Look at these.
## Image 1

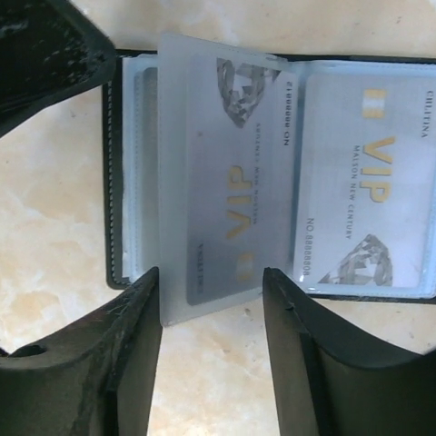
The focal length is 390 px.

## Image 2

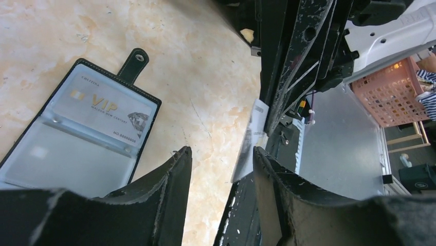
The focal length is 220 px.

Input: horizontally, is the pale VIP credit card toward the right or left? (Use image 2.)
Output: left
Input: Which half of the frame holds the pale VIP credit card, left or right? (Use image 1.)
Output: right
